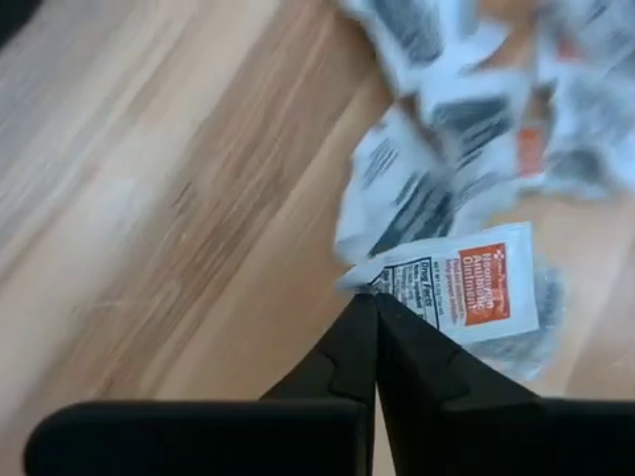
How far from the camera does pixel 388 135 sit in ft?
0.44

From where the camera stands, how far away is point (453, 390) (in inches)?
2.34

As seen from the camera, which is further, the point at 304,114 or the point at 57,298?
the point at 304,114

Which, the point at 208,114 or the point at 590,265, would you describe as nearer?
the point at 208,114

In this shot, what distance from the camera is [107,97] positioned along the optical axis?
0.386ft

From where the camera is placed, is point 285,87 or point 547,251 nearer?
point 285,87

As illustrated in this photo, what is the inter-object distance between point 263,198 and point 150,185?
31 millimetres

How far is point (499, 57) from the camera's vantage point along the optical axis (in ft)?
0.49

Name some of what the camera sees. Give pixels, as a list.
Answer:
- orange panel (466, 286)

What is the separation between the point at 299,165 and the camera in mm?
130

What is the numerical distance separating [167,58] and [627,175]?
0.565ft

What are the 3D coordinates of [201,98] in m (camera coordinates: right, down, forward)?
(-0.033, -0.040, 0.124)

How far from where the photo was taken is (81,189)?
0.375 feet

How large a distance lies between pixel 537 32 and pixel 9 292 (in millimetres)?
185

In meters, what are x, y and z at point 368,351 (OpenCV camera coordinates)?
(0.009, 0.020, 0.074)

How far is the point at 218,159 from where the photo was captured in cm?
12.4

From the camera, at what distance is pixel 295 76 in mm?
132
